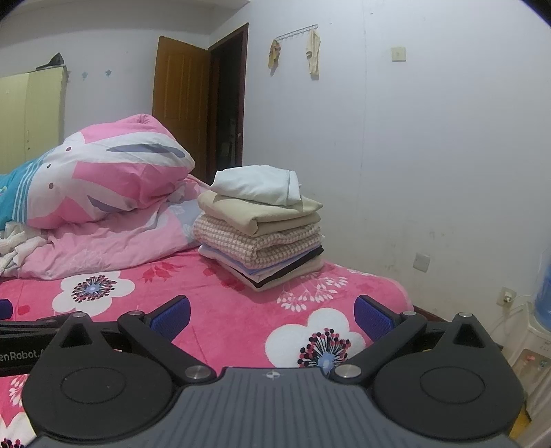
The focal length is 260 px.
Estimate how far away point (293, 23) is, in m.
1.40
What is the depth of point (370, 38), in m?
1.04
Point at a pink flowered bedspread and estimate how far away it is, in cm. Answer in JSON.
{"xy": [238, 325], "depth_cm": 47.1}
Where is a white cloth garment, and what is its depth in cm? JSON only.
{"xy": [267, 184], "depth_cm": 57.8}
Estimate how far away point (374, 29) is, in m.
1.00
